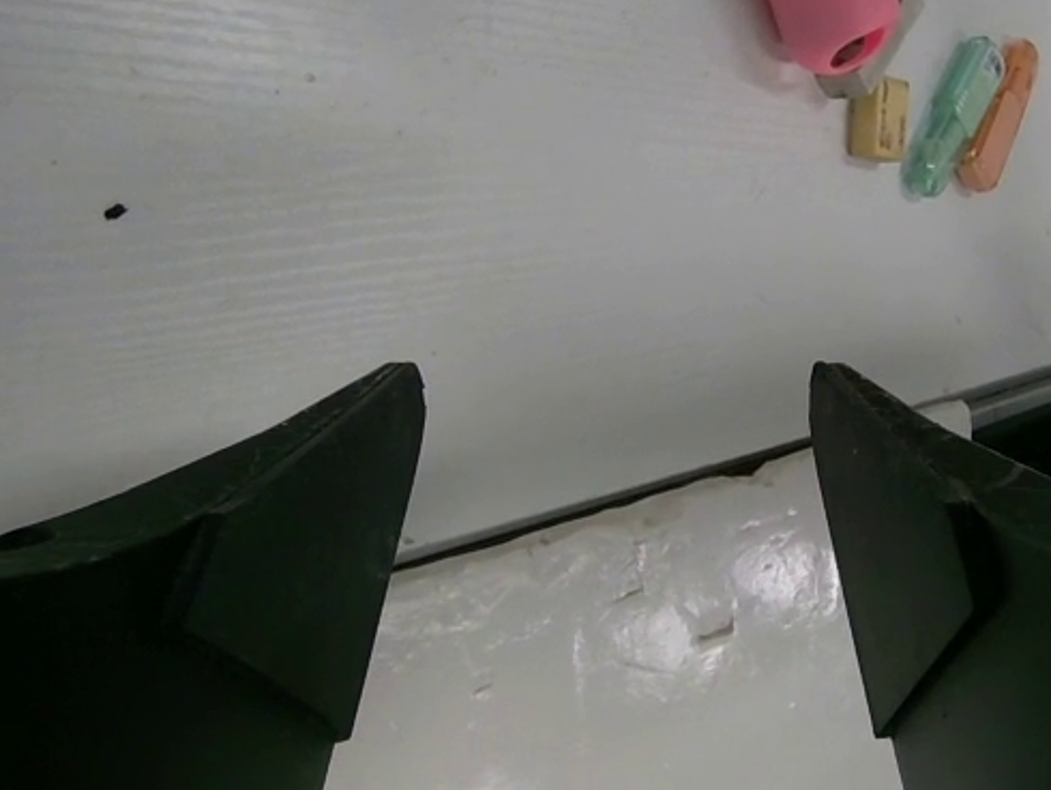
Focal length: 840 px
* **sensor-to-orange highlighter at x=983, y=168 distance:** 383 mm
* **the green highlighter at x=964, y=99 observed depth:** 372 mm
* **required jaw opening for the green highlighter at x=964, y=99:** 24 mm
